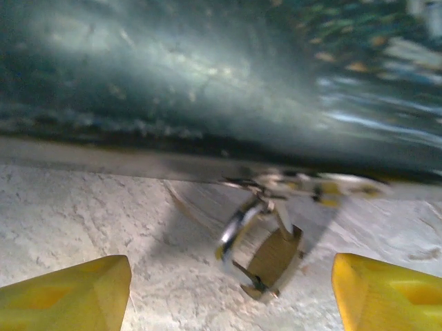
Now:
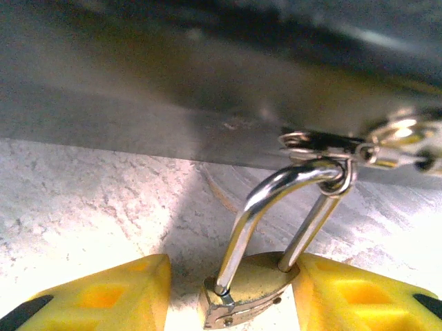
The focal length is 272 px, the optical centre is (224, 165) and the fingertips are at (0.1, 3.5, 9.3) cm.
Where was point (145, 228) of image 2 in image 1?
[110, 235]
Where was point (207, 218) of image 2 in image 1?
[169, 227]
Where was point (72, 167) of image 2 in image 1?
[44, 180]
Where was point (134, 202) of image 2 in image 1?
[101, 211]
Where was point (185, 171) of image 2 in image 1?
[149, 183]
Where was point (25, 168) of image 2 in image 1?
[1, 180]
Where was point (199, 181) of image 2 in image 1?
[162, 193]
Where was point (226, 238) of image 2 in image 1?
[186, 245]
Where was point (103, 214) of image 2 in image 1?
[72, 222]
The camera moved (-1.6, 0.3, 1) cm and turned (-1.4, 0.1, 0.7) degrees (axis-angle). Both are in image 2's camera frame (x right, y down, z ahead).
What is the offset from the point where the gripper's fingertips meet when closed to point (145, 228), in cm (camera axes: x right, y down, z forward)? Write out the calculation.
Same point in image 1: (110, 235)
Lens distortion: small
Without the rotation = (110, 235) rotated by (1.4, -0.1, -0.7) degrees = (111, 229)
Parallax in x = 111 - 145 = -34 px
Pixels from centre = 111 - 224 = -113 px
Depth = (focal length * move right - pixels from centre * move ahead) / parallax = (272 * (-1.6) - (-113) * 1) / (-34) = (-435.2 - (-113)) / (-34) = -322.2 / (-34) = 9.5 cm
Right of the camera = (x - centre x) * depth / focal length = (145 - 224) * 9.5 / 272 = -2.8 cm
Down from the camera = (y - centre y) * depth / focal length = (228 - 165) * 9.5 / 272 = 2.2 cm
From the fingertips = (right, down, depth) - fingertips = (-2.8, 2.2, 9.5) - (0.1, 3.5, 9.3) = (-2.9, -1.3, 0.2) cm
Between the fingers? maybe
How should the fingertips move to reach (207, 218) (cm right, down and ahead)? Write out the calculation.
Same point in image 1: (169, 227)
Lens distortion: small
Without the rotation = (169, 227) rotated by (1.4, -0.1, -0.7) degrees = (170, 221)
Parallax in x = 170 - 207 = -37 px
Pixels from centre = 170 - 224 = -54 px
Depth = (focal length * move right - pixels from centre * move ahead) / parallax = (272 * (-1.6) - (-54) * 1) / (-37) = (-435.2 - (-54)) / (-37) = -381.2 / (-37) = 10.3 cm
Right of the camera = (x - centre x) * depth / focal length = (207 - 224) * 10.3 / 272 = -0.6 cm
Down from the camera = (y - centre y) * depth / focal length = (218 - 165) * 10.3 / 272 = 2.0 cm
From the fingertips = (right, down, depth) - fingertips = (-0.6, 2.0, 10.3) - (0.1, 3.5, 9.3) = (-0.7, -1.5, 1.0) cm
Between the fingers? no
